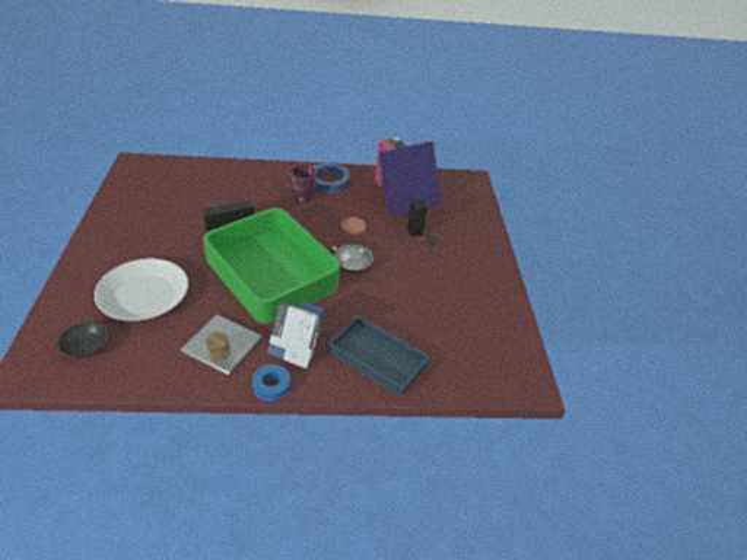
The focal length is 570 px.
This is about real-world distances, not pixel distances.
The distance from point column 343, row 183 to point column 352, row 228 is 0.162 meters.
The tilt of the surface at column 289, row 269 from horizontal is 0 deg.
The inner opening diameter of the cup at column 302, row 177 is 0.059 meters.
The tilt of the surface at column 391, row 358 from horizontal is 0 deg.
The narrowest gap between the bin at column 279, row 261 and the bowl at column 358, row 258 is 0.019 meters.
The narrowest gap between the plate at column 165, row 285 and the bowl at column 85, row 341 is 0.022 meters.
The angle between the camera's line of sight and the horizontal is 43 deg.
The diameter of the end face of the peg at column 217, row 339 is 0.041 meters.
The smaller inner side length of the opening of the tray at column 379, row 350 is 0.085 meters.
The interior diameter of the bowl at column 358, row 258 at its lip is 0.080 meters.
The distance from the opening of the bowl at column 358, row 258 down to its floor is 0.022 meters.
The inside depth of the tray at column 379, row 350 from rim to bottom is 0.019 meters.
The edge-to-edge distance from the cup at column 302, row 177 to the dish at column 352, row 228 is 0.112 meters.
